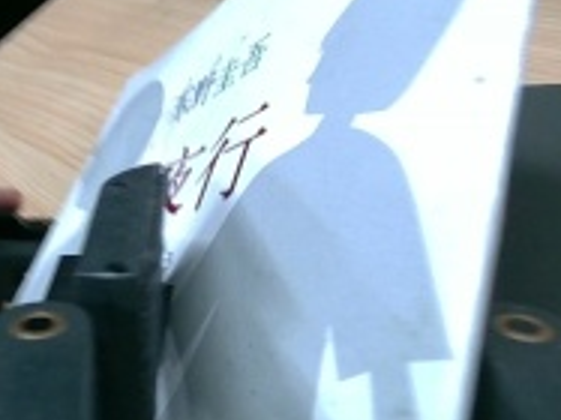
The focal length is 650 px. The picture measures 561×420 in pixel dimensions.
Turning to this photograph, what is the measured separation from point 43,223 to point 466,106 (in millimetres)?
191

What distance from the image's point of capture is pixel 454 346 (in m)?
0.070

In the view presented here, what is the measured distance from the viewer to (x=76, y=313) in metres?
0.073

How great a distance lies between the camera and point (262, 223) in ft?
0.356

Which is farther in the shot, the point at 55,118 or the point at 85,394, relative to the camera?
the point at 55,118

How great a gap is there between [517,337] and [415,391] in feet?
0.048

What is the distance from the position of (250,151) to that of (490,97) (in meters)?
0.063

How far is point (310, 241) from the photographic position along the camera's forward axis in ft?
0.304

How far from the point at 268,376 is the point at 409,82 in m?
0.045

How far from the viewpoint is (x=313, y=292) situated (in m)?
0.087

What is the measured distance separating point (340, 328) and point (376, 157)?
24mm

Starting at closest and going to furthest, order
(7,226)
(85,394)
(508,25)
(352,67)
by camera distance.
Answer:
1. (85,394)
2. (508,25)
3. (352,67)
4. (7,226)

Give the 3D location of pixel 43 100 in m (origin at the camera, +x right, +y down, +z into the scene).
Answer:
(-0.148, -0.068, 0.387)

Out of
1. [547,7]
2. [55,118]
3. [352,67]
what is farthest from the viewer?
[55,118]

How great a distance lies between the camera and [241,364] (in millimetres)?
91

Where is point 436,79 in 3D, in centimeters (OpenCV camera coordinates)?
(2.0, -1.8, 9.0)

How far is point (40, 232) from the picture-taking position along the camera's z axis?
9.02 inches

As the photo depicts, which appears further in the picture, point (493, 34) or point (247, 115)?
point (247, 115)

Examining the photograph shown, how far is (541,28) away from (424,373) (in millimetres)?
210

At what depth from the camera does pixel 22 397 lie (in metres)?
0.060

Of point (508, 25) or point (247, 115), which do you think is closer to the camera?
point (508, 25)

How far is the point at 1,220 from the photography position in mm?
226

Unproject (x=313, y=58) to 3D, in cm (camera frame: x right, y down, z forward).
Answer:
(0.6, -3.1, 13.5)
